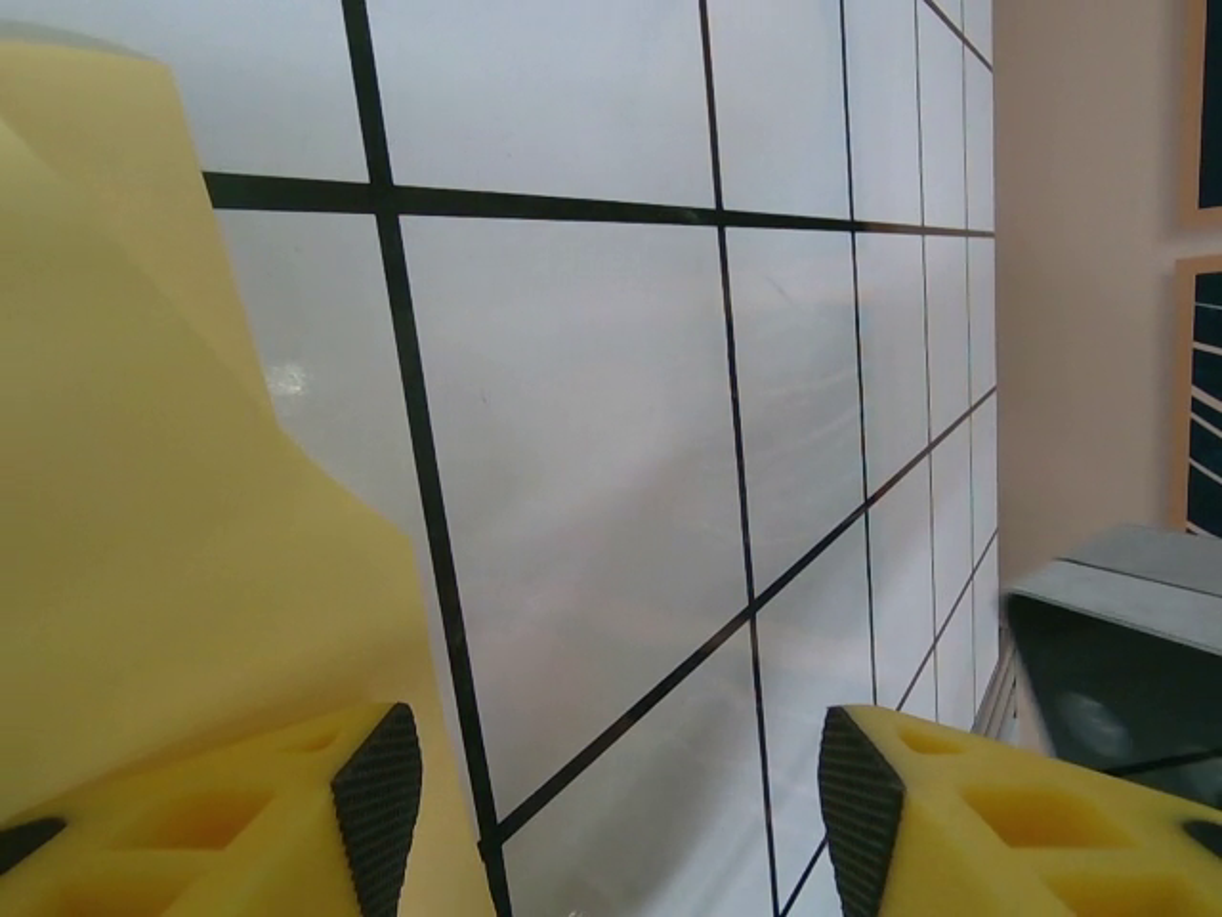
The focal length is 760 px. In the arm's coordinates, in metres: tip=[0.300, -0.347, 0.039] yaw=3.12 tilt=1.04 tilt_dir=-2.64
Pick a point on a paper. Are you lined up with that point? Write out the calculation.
Paper: pixel (153, 478)
Spot straight below the gripper: (437, 691)
Offset right in the picture: about -0.040 m
Offset up in the picture: about 0.033 m
Picture right, in the arm's axes = (cos(yaw), sin(yaw)) = (cos(3.12), sin(3.12)) = (-1.000, 0.022)
Picture up, in the arm's axes = (-sin(yaw), cos(yaw)) = (-0.022, -1.000)
Move = offset right * picture right + offset up * picture up = -0.040 * (-1.000, 0.022) + 0.033 * (-0.022, -1.000) = (0.039, -0.034) m
Goal = tip + move = (0.300, -0.347) + (0.039, -0.034) = (0.339, -0.381) m
Distance to move = sqrt(0.039^2 + (-0.034)^2) = 0.052 m
Lined up (within 0.02 m)? 0.052 >= 0.02, so no
